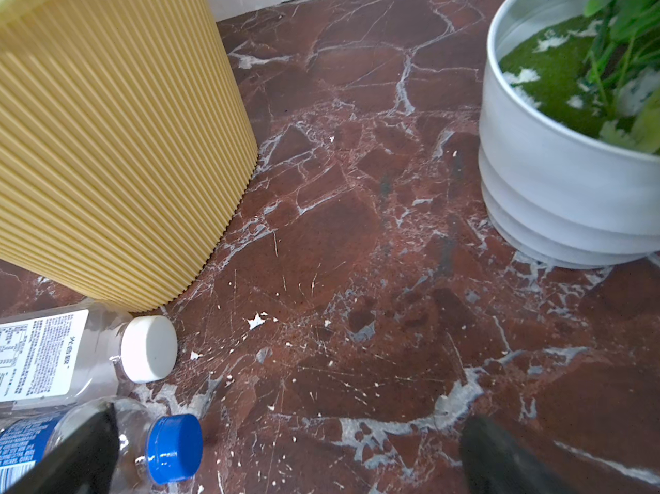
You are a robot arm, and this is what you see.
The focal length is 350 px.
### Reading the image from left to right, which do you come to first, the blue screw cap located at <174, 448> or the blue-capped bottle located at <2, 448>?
the blue-capped bottle

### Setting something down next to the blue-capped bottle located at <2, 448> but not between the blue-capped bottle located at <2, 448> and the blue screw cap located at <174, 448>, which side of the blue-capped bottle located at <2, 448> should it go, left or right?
left

